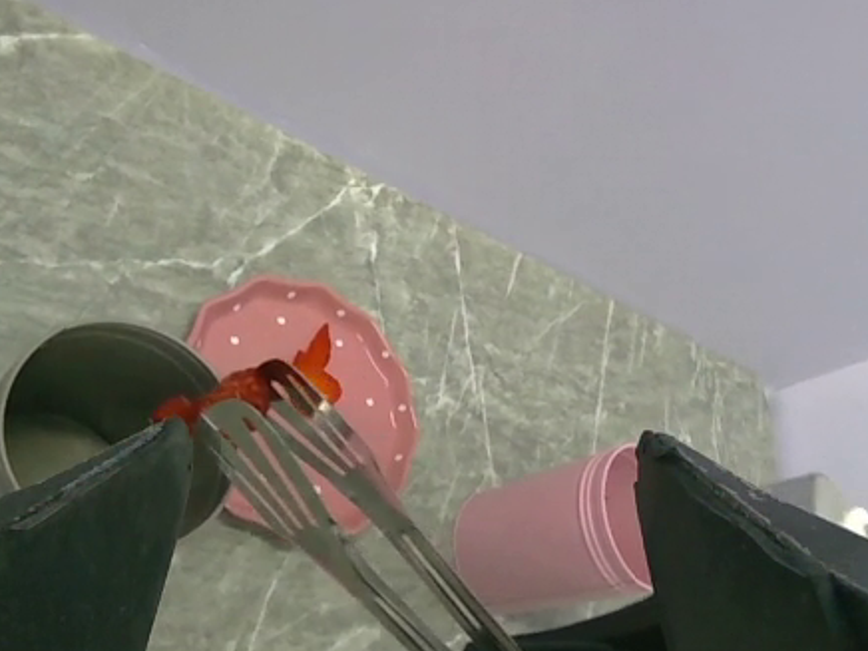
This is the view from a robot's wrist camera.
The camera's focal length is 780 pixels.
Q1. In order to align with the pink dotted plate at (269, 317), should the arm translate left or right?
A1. Left.

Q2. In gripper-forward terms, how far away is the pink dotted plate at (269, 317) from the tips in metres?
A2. 0.305 m.

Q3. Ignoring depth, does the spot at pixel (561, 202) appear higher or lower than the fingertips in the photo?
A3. Higher.

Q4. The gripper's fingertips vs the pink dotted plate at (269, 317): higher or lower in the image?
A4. Lower.

